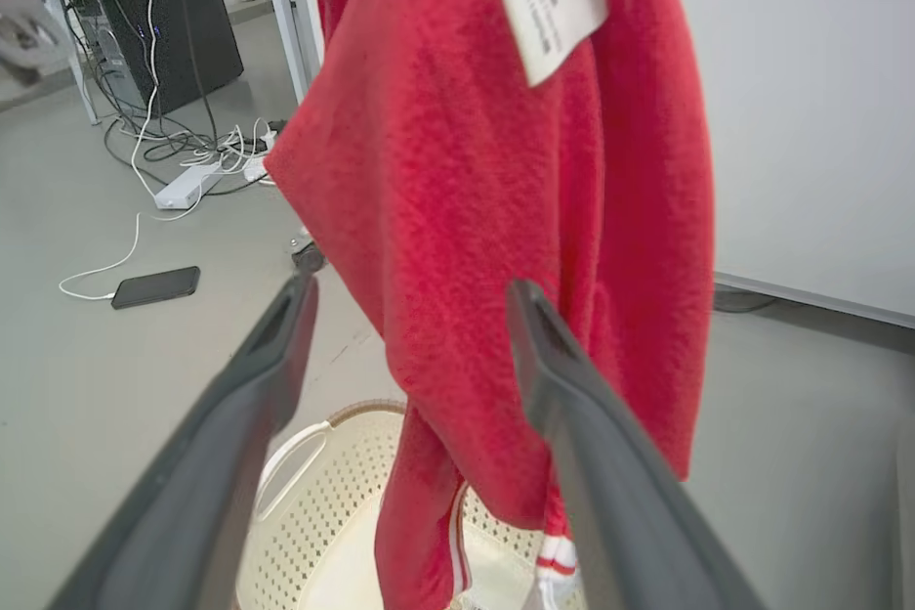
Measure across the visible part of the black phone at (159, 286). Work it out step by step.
Real size ≈ 16.8 cm
Endpoints: (113, 296), (198, 279)
Apparent size = √((198 − 113)² + (296 − 279)²) = 87 px
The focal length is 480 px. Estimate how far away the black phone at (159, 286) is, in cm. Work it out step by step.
Distance from the camera = focal length × real size ÷ apparent size = 480 × 16.8 ÷ 87 = 92.7 cm
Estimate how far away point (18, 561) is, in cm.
53.9
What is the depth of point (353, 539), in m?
0.51
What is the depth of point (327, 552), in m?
0.50
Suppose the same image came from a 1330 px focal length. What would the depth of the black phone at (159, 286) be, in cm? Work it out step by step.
Distance from the camera = focal length × real size ÷ apparent size = 1330 × 16.8 ÷ 87 = 256.8 cm
